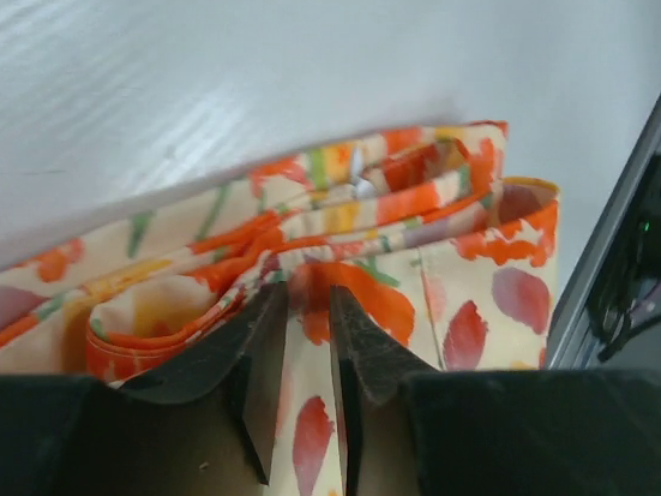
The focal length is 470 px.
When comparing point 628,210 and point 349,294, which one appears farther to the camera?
point 628,210

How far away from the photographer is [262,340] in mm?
102

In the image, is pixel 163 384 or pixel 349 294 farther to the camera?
pixel 349 294

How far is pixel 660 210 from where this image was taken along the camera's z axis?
465mm

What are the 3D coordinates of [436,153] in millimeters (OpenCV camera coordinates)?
(39, -35, 176)

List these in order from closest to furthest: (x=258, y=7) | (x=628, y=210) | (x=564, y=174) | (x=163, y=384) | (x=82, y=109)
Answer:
(x=163, y=384) < (x=82, y=109) < (x=258, y=7) < (x=564, y=174) < (x=628, y=210)

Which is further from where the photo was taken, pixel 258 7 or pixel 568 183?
pixel 568 183

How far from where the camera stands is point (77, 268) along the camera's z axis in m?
0.105

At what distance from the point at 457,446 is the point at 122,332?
9.0 cm

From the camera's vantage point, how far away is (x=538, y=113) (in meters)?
0.272

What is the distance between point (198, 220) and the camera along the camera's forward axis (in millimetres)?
124

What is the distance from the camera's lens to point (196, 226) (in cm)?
12.3

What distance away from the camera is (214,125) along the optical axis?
0.413 ft

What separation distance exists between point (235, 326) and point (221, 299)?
0.056ft

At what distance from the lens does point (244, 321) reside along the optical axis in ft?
0.351

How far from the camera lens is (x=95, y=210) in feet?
0.354

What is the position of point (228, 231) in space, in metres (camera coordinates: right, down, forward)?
(-0.028, -0.005, 0.129)

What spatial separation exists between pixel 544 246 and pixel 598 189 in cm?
26.0

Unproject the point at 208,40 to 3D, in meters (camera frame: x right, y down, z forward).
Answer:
(-0.032, -0.054, 0.120)

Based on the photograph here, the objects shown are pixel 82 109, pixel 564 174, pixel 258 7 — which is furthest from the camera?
pixel 564 174

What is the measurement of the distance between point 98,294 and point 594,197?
0.378m

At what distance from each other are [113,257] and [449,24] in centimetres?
16.4

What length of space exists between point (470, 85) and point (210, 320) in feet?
0.547
